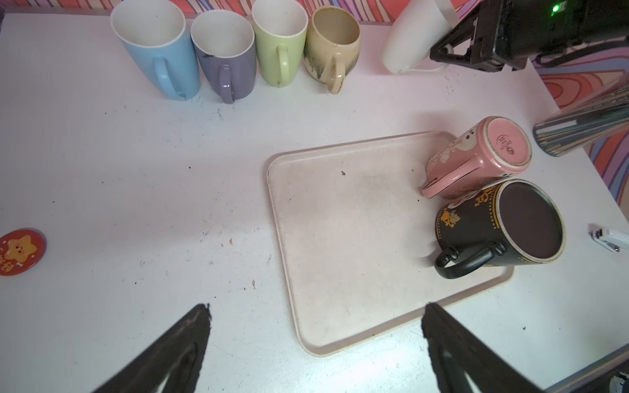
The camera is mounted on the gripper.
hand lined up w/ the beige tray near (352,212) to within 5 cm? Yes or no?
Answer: no
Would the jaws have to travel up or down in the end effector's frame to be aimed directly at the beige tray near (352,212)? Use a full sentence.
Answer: In the gripper's own frame, pointing straight at the beige tray near (352,212) requires the gripper to move down.
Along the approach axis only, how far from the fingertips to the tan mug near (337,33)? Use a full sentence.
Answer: Measured along the approach axis, the fingertips are short of the tan mug near (337,33) by 40.7 cm.
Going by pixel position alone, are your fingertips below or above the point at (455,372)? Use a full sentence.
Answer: The fingertips appear above the point at (455,372) in the picture.
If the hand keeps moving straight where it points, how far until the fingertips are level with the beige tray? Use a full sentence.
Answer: Measured along the approach axis, the fingertips are short of the beige tray by 24.2 cm.
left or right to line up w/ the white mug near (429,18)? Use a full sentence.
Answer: With respect to the fingers, the white mug near (429,18) is located on the right.
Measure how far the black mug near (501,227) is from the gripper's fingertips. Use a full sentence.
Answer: The straight-line distance between the gripper tips and the black mug near (501,227) is 28.4 cm.
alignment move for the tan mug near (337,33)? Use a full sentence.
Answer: In the plane normal to the approach direction, the tool must move to align with the tan mug near (337,33) by 4.4 cm to the right and 14.9 cm up.
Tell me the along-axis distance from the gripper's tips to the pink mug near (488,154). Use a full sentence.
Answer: Moving straight along its axis, the tool tip reaches the level of the pink mug near (488,154) after 22.2 cm.
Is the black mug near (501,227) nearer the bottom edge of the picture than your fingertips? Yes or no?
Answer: No.
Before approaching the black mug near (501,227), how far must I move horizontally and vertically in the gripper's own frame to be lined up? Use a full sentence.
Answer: Aligning the claw with the black mug near (501,227) in the gripper's own frame takes 22.7 cm to the right and 6.7 cm down.
